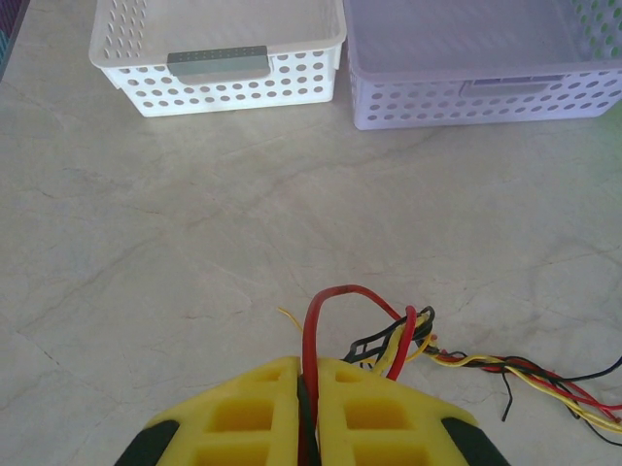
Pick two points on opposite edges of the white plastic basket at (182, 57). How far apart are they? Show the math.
Actual size ≈ 20.1 cm
Edge pixels: (90, 58), (338, 58)
Size in the image = 338 - 90 = 248 px
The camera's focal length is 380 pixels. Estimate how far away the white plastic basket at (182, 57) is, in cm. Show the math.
Depth = focal length × actual size / size in the image = 380 × 20.1 / 248 = 30.8 cm
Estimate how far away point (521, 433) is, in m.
0.270
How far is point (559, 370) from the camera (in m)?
0.284
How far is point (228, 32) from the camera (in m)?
0.414
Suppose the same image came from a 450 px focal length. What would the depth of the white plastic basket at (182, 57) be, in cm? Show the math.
Depth = focal length × actual size / size in the image = 450 × 20.1 / 248 = 36.5 cm
